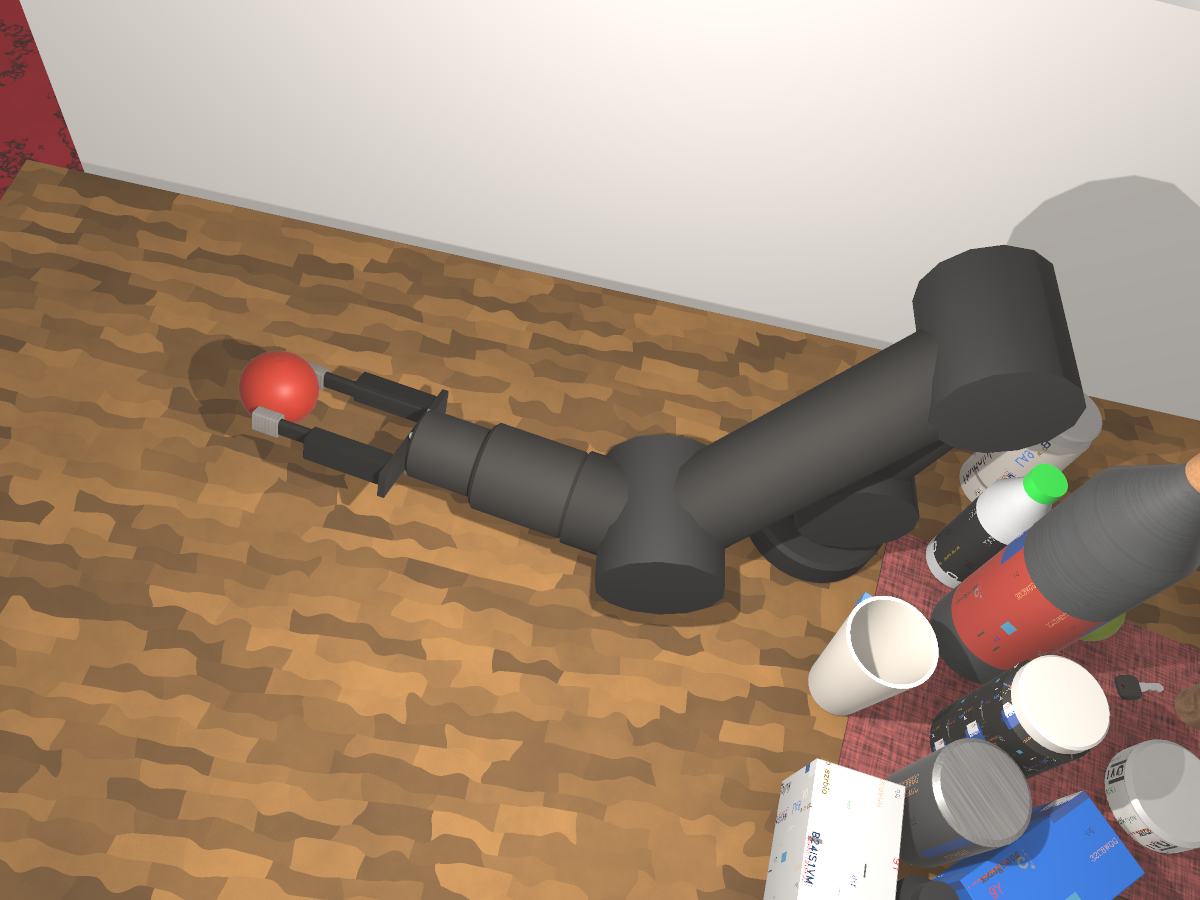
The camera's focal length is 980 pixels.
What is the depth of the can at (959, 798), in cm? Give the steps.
Actual size ≈ 8.9 cm
Edges: (903, 816), (1025, 779)
Apparent size = √((1025 - 903)² + (816 - 779)²) = 127 px
Distance from the camera = focal length · actual size / apparent size = 980 · 8.9 / 127 = 68.7 cm
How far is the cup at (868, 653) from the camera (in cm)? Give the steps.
Actual size ≈ 7.1 cm
Edges: (851, 612), (887, 698)
Apparent size = √((887 - 851)² + (698 - 612)²) = 93 px
Distance from the camera = focal length · actual size / apparent size = 980 · 7.1 / 93 = 74.8 cm
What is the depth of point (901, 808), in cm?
70.0
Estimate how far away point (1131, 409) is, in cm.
104.1
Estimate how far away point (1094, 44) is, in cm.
80.5
